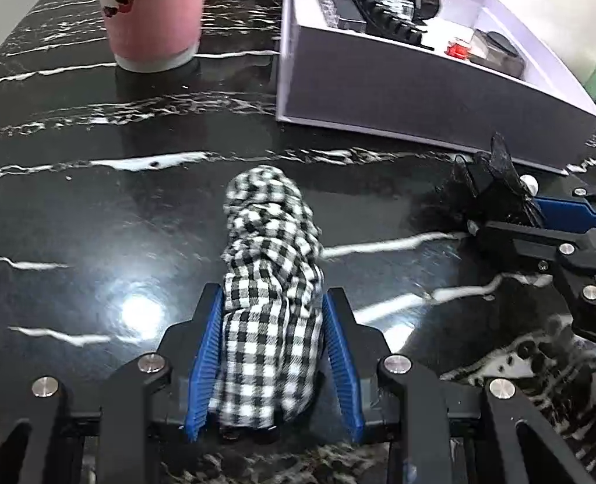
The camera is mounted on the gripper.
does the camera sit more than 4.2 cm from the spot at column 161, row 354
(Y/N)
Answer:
Y.
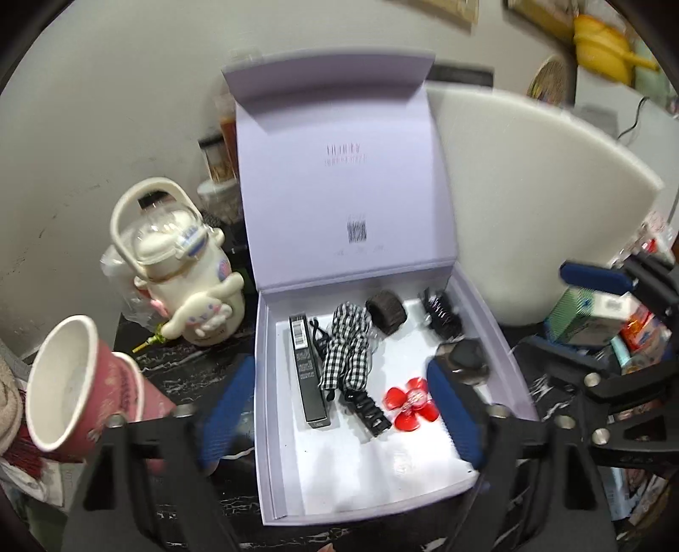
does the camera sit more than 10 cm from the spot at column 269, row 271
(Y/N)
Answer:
Y.
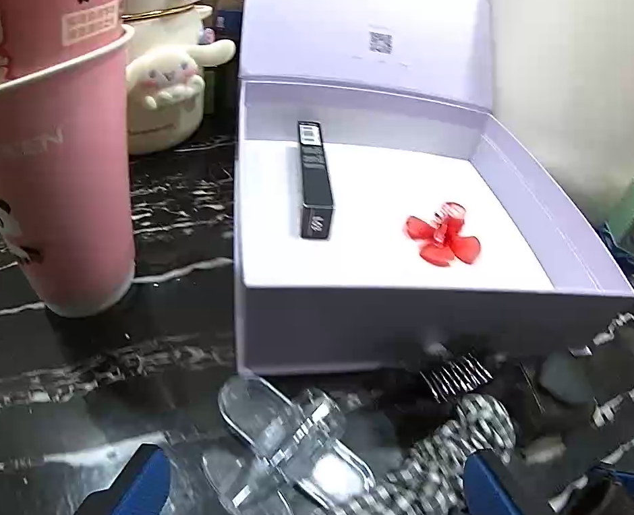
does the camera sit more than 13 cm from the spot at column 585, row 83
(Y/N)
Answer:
Y.
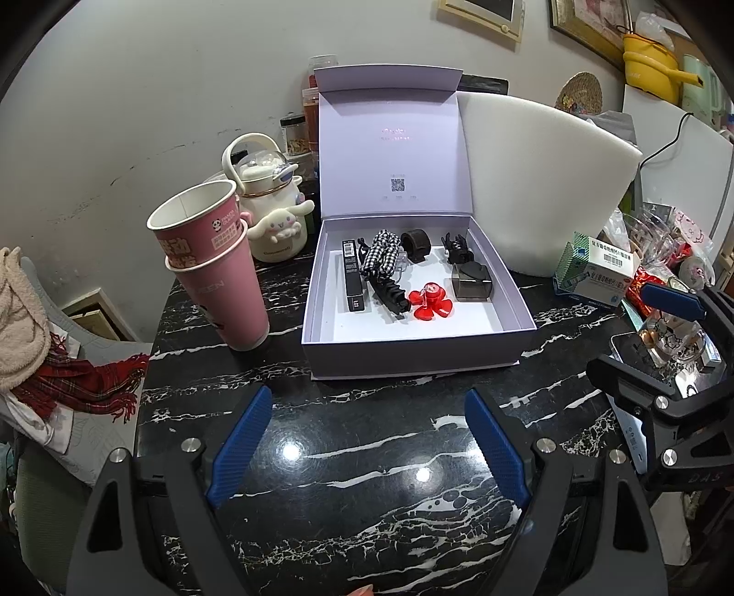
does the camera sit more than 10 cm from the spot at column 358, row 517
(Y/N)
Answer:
Y.
